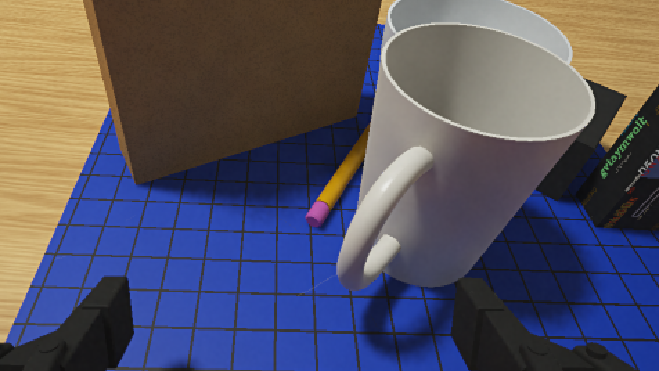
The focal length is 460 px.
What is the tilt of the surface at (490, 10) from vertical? 2 degrees.
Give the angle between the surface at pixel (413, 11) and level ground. 87 degrees.
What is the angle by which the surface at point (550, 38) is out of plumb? 2 degrees.
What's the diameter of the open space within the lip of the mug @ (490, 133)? 75 mm.
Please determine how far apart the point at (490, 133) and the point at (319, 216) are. 107 mm.
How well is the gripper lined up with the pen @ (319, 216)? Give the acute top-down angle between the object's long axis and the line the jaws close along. 62 degrees.
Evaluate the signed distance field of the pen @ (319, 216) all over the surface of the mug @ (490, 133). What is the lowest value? 11 mm.
